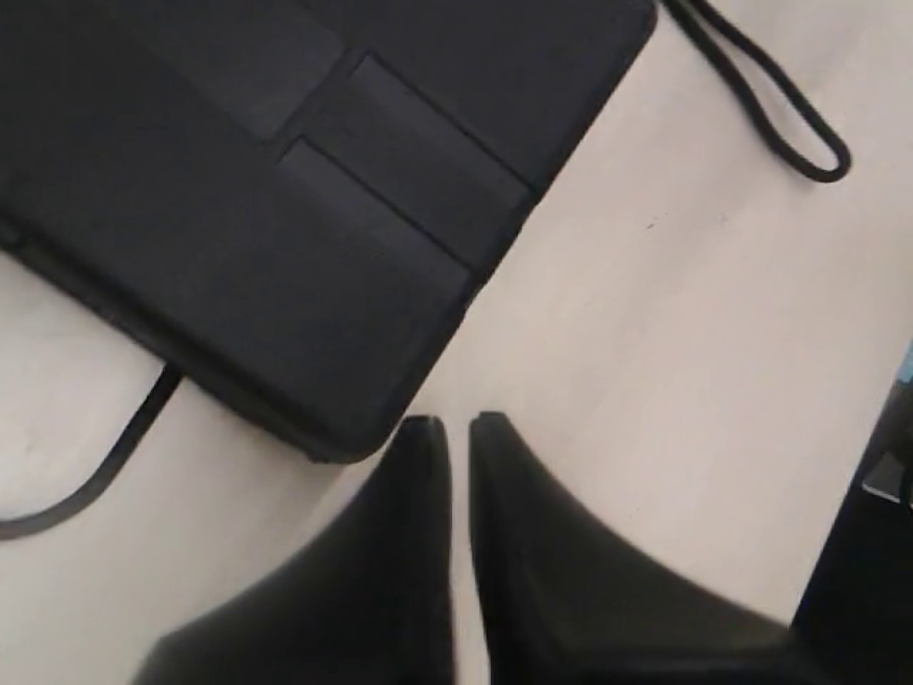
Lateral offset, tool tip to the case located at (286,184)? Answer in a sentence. The left-right offset of the case located at (286,184) with respect to the end effector is 52 mm left.
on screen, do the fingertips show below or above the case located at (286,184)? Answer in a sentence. The fingertips appear below the case located at (286,184) in the image.
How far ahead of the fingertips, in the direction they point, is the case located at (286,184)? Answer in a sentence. In the gripper's forward direction, the gap from the tips to the case located at (286,184) measures 110 mm.
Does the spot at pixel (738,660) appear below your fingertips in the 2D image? Yes.
